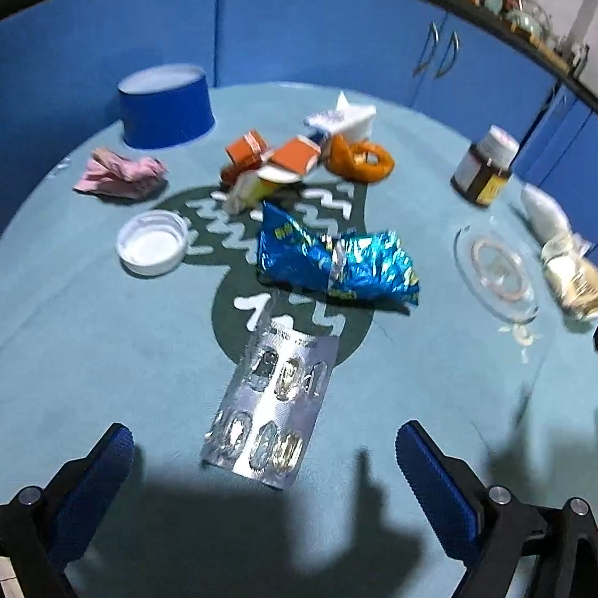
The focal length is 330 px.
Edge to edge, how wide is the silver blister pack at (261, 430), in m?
0.042

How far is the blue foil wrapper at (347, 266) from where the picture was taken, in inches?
6.1

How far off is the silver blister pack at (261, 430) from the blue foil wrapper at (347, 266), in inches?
3.4

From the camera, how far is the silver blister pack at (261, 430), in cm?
14.1

